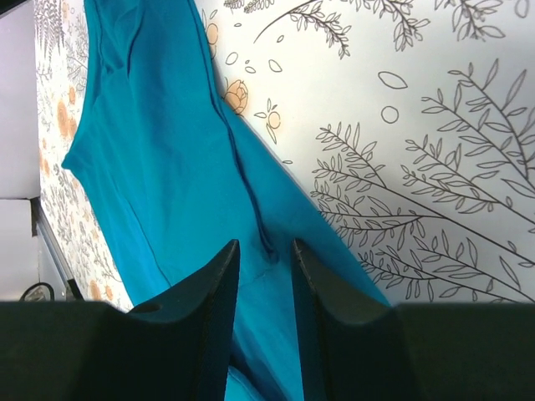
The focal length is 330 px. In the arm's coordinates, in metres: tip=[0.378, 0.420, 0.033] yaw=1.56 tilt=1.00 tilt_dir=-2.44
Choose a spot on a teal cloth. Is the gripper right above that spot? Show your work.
Teal cloth: pixel (179, 180)
Where the gripper would land: (279, 241)
Error right in the picture ≈ -0.073 m
Error up in the picture ≈ 0.024 m
Picture right, in the arm's axes = (cos(yaw), sin(yaw)) = (cos(1.56), sin(1.56)) = (0.011, 1.000)
Picture up, in the arm's axes = (-sin(yaw), cos(yaw)) = (-1.000, 0.011)
Move = error right * picture right + error up * picture up = -0.073 * (0.011, 1.000) + 0.024 * (-1.000, 0.011) = (-0.025, -0.073) m
Goal = tip + move = (0.378, 0.420) + (-0.025, -0.073) = (0.353, 0.347) m
Length of the move = sqrt((-0.025)^2 + (-0.073)^2) = 0.077 m
Lined up (within 0.02 m)? 0.077 >= 0.02, so no
